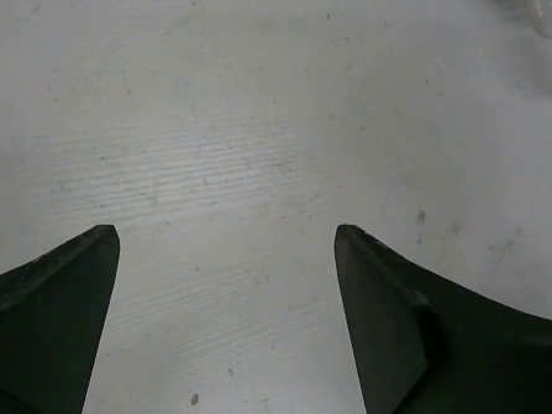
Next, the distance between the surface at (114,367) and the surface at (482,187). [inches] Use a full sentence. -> From the surface at (114,367) to the surface at (482,187) it is 12 in.
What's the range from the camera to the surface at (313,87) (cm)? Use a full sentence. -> The distance from the camera to the surface at (313,87) is 33 cm.
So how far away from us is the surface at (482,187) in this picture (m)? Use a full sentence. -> The estimated depth of the surface at (482,187) from the camera is 0.39 m.
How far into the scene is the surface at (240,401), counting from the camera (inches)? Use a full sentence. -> From the viewpoint of this photo, the surface at (240,401) is 11 in away.
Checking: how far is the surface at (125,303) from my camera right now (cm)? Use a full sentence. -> The camera is separated from the surface at (125,303) by 25 cm.
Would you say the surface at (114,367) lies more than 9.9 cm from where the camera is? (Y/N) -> Y
